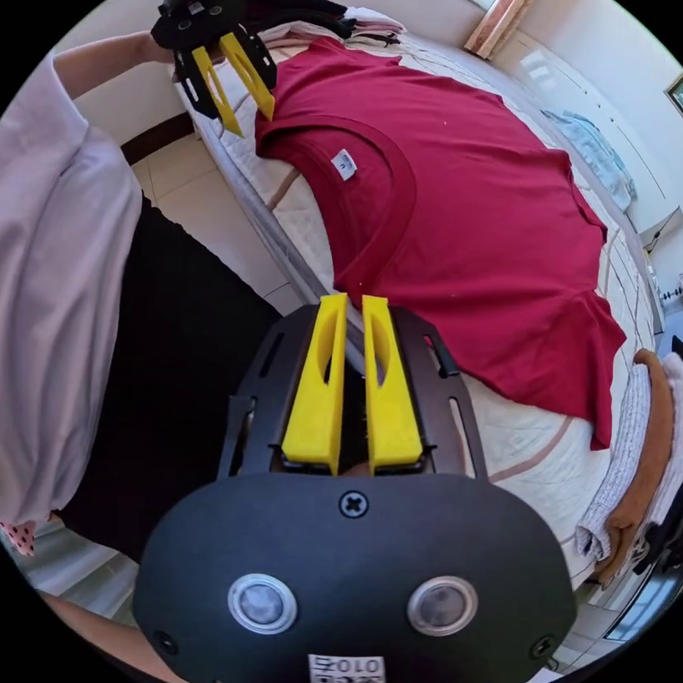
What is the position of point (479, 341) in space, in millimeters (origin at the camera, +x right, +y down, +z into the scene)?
(121, 1, 183)

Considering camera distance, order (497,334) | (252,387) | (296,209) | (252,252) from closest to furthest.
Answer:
(252,387)
(497,334)
(296,209)
(252,252)

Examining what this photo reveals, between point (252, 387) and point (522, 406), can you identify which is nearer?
point (252, 387)

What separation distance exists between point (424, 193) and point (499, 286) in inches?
4.56

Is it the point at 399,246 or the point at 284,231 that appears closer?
the point at 399,246

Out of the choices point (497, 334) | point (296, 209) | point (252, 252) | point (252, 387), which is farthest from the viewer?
point (252, 252)

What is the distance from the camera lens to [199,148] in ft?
3.002

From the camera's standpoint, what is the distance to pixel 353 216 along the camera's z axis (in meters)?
0.198

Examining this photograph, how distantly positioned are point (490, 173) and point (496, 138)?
0.553 feet

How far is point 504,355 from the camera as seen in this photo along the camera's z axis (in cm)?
17.9

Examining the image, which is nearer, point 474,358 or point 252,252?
point 474,358

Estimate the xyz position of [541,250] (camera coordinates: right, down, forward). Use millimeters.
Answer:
(237, -107, 202)

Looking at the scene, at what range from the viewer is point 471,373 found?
0.189 m

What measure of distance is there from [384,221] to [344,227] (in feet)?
0.134

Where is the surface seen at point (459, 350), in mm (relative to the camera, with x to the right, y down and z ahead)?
(104, 9, 190)

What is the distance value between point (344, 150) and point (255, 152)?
12.6 cm

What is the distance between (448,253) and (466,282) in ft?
0.100

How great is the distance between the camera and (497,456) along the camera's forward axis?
0.625 ft

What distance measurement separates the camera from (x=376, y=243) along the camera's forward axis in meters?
0.192

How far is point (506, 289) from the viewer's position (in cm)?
18.3

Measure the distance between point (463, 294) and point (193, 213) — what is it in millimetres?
1130

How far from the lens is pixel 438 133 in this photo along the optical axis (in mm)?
214

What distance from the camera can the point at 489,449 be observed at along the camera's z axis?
0.629 ft
